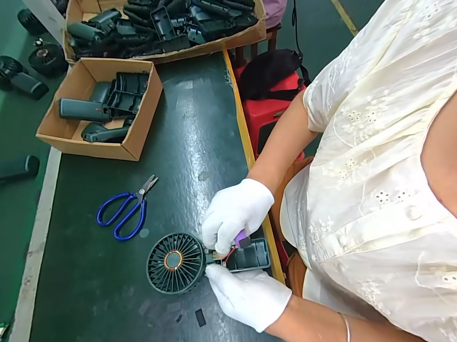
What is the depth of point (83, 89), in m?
0.409
